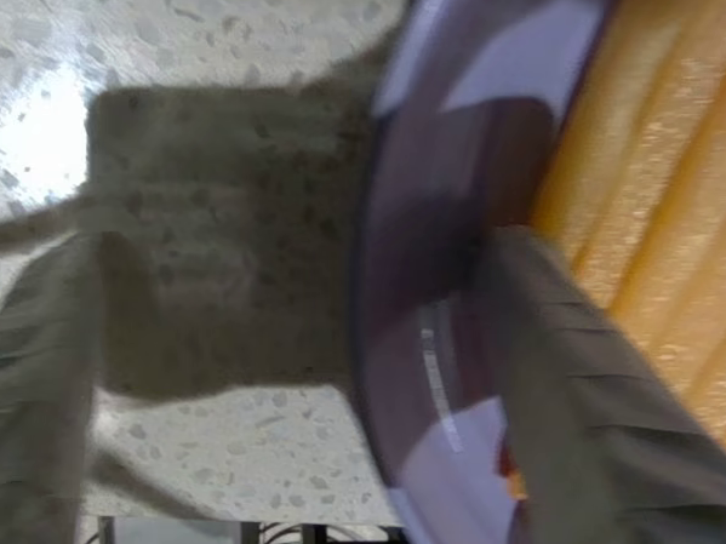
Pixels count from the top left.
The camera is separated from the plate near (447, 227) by 0.13 m.
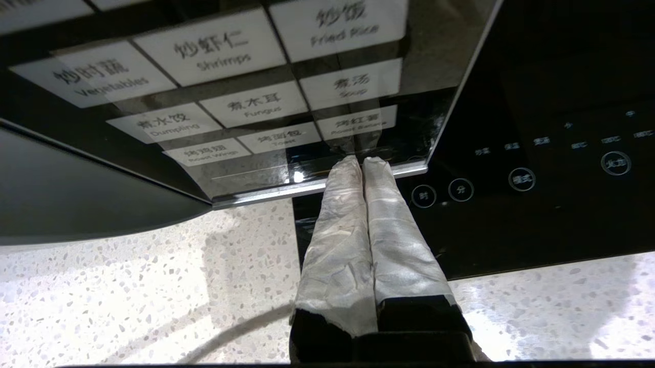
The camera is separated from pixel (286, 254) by 0.18 m.
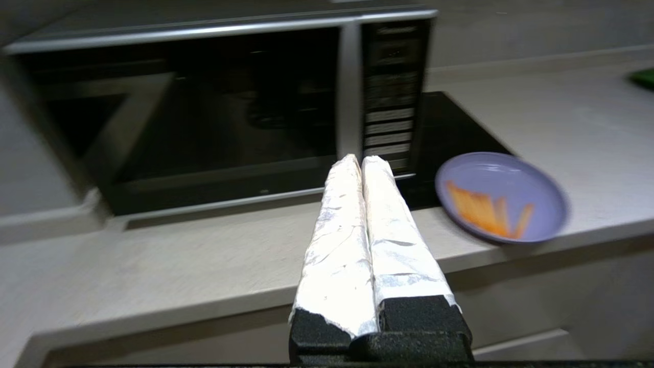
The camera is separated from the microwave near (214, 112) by 0.43 m.
